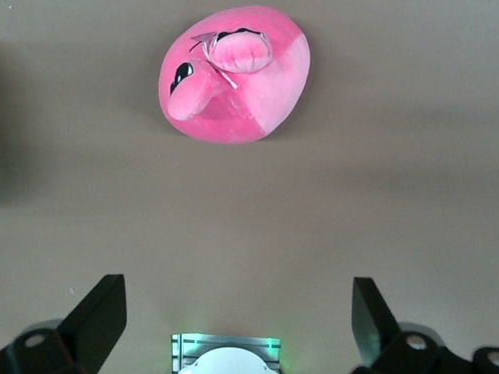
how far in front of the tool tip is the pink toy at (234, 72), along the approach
22.3 cm.

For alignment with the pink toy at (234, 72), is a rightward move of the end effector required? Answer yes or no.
No.

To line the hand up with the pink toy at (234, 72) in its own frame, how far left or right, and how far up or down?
2.1 cm to the left / 10.6 cm up.

